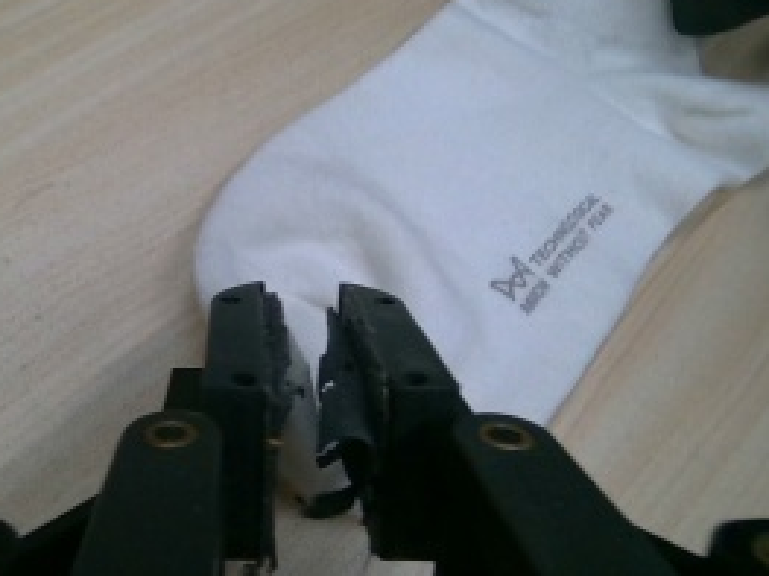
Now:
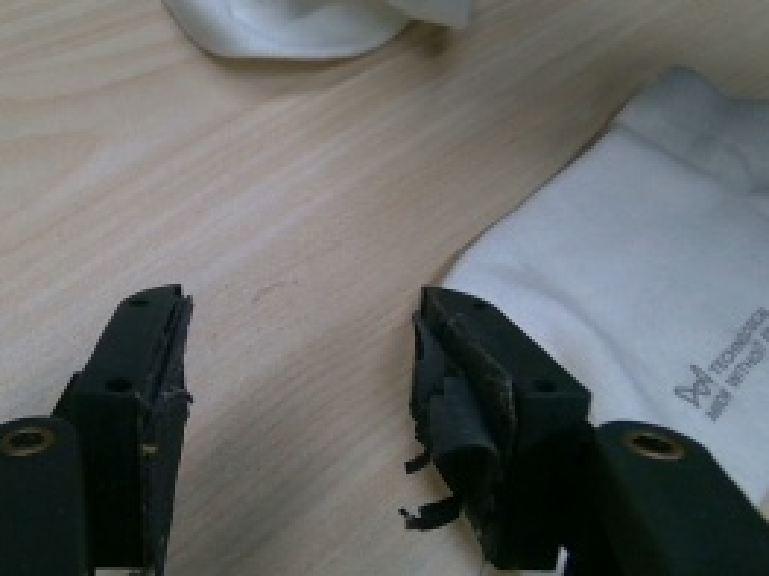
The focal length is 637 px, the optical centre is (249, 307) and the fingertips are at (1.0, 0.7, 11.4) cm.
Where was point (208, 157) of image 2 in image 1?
out of view
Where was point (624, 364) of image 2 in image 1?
[433, 257]
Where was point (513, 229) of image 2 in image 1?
[324, 118]
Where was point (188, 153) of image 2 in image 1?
out of view
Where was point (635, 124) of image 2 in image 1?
[471, 4]
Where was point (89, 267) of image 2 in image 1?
out of view
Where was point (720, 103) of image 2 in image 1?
out of view
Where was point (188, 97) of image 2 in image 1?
out of view
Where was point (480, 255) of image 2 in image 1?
[283, 145]
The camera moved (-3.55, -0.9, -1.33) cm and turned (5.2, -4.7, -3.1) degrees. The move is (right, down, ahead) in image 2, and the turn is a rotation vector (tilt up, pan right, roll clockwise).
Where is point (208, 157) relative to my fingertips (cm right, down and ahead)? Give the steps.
In image 1: out of view, so can't triangulate
Depth ≈ 16.2 cm
Right of the camera = (x - centre x) · depth / focal length = (208 - 249) · 16.2 / 637 = -1.0 cm
Down from the camera = (y - centre y) · depth / focal length = (157 - 307) · 16.2 / 637 = -3.8 cm
From the fingertips = (right, down, depth) - fingertips = (-1.0, -3.8, 16.2) - (1.0, 0.7, 11.4) = (-2.0, -4.5, 4.8) cm
Between the fingers? no
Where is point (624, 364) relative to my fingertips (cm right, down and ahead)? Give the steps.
In image 1: (433, 257)
Lens distortion: small
With the camera's turn undone = (433, 257) rotated by (-5.2, 4.7, 3.1) degrees = (492, 326)
Disparity in x = 492 - 624 = -132 px
Pixels from centre = 492 - 249 = 243 px
Depth = (focal length · move right - pixels from centre · move ahead) / disparity = (637 · (-3.55) - 243 · (-1.33)) / (-132) = (-2261.35 - (-323.19)) / (-132) = -1938.16 / (-132) = 14.7 cm
Right of the camera = (x - centre x) · depth / focal length = (624 - 249) · 14.7 / 637 = 8.7 cm
Down from the camera = (y - centre y) · depth / focal length = (364 - 307) · 14.7 / 637 = 1.3 cm
From the fingertips = (right, down, depth) - fingertips = (8.7, 1.3, 14.7) - (1.0, 0.7, 11.4) = (7.7, 0.6, 3.3) cm
Between the fingers? no
